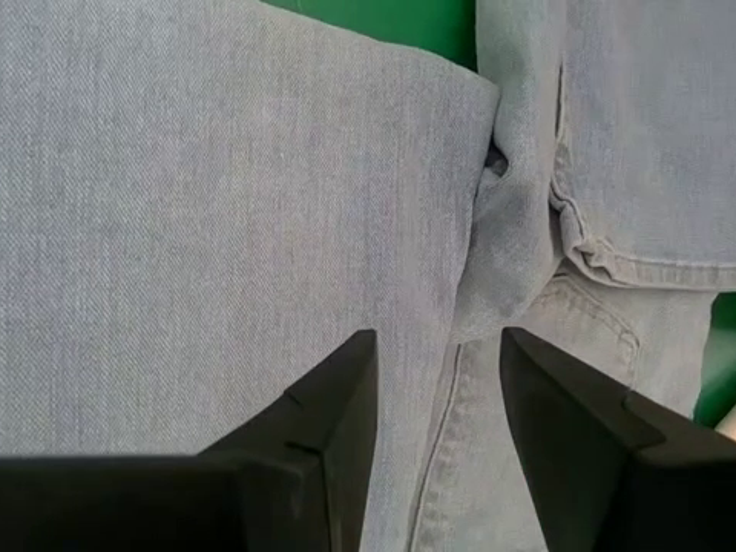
[request] Where along the depth axis is the point at column 667, row 86, counting from the camera?
(A) 27cm (B) 16cm
[reply] (A) 27cm
[request] Which is further off, the point at column 638, row 270 or the point at column 595, row 402?
(A) the point at column 638, row 270 (B) the point at column 595, row 402
[reply] (A) the point at column 638, row 270
[request] When you look at this photo, can you tell me which of the two, the point at column 17, row 213 or the point at column 436, row 252, is positioned farther away from the camera that took it?
(A) the point at column 17, row 213 (B) the point at column 436, row 252
[reply] (B) the point at column 436, row 252
